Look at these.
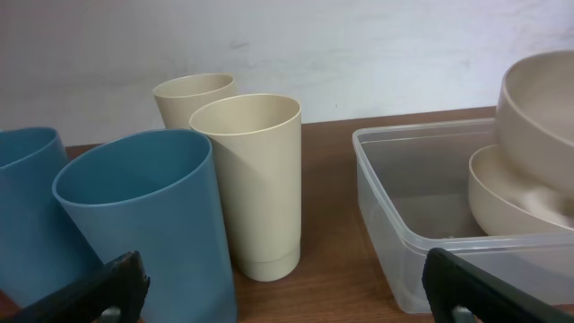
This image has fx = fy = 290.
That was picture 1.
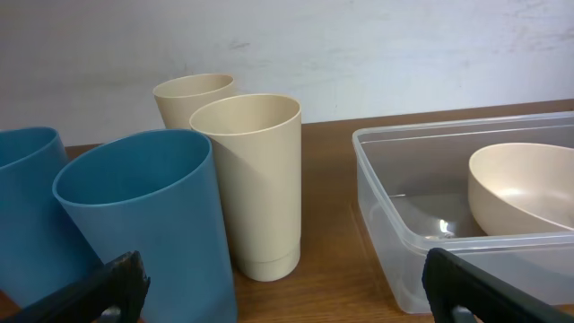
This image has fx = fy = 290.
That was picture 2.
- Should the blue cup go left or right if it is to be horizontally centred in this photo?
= right
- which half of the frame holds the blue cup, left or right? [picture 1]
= left
